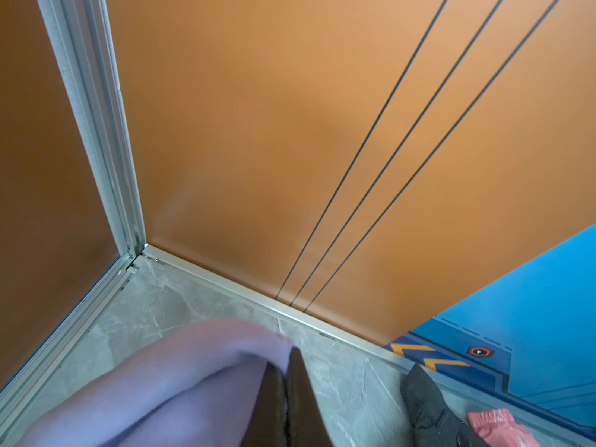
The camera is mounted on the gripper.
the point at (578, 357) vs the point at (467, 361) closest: the point at (578, 357)
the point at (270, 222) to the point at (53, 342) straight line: 0.42 m
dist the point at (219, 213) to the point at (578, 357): 0.67 m
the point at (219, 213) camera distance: 0.44 m
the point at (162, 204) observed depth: 0.46 m
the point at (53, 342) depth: 0.41 m
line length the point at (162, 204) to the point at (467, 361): 0.70 m
